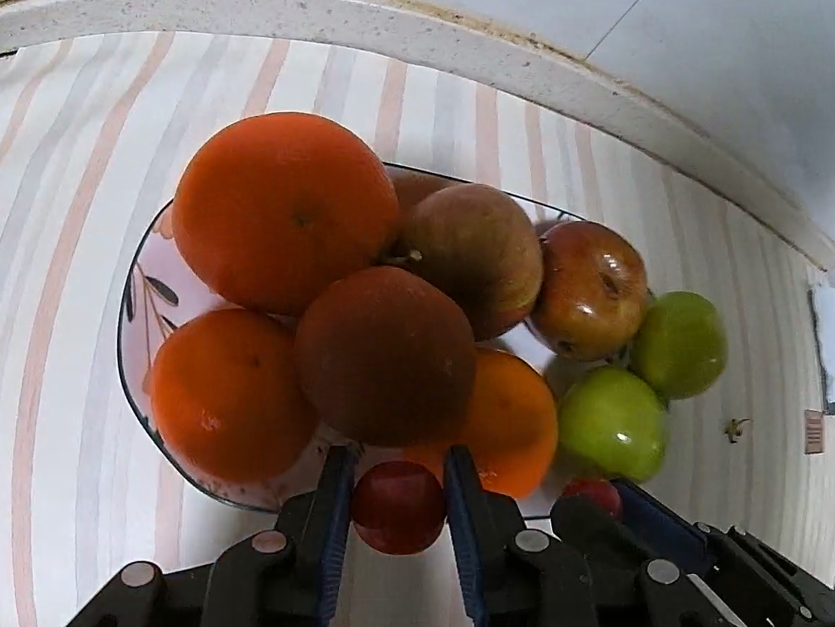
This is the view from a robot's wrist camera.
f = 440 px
If this picture were rotated 90 degrees clockwise, which of the small red fruit near (397, 507) or the dark brownish fruit near (385, 356) would be further left?

the small red fruit

If this image loads line by line from the top down, which of the dark brownish fruit near (385, 356) or the small red fruit near (397, 507) appears on screen first?

the dark brownish fruit

